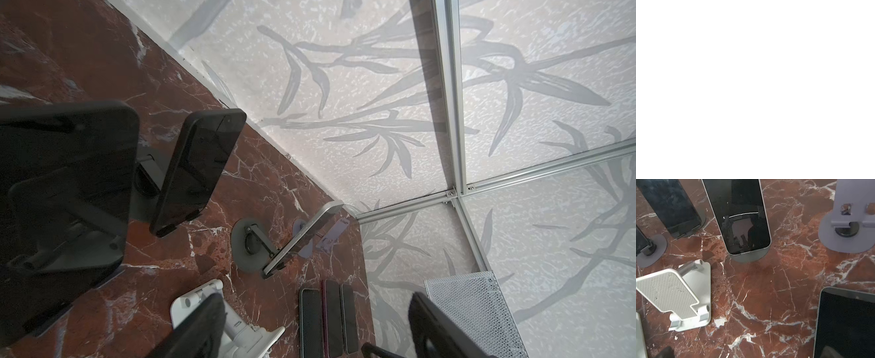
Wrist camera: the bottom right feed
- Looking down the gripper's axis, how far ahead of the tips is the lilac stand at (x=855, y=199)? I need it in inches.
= 6.0
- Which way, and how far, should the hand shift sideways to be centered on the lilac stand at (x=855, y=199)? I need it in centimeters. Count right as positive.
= 14.0
